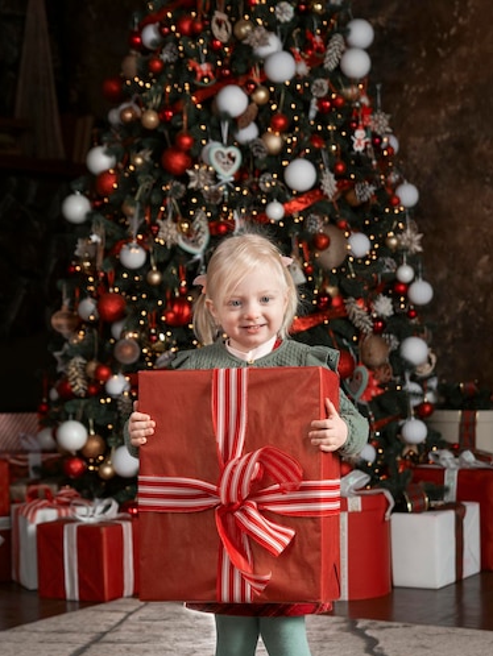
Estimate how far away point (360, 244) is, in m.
4.836
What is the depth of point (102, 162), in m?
4.852
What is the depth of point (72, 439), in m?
4.711
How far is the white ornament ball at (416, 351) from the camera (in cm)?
500.0
